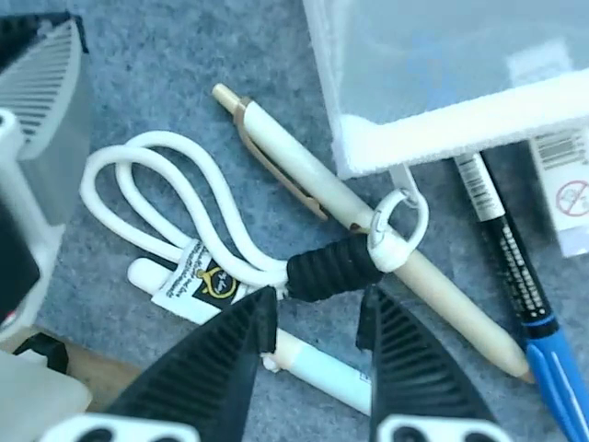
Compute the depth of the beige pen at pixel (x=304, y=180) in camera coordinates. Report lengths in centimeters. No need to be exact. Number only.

15

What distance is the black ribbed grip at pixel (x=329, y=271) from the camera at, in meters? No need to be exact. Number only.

0.14

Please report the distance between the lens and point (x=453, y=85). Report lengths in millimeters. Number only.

134

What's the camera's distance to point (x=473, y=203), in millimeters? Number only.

134

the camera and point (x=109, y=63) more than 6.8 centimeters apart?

yes

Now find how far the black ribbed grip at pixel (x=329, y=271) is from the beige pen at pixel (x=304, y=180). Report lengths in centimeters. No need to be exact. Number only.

3

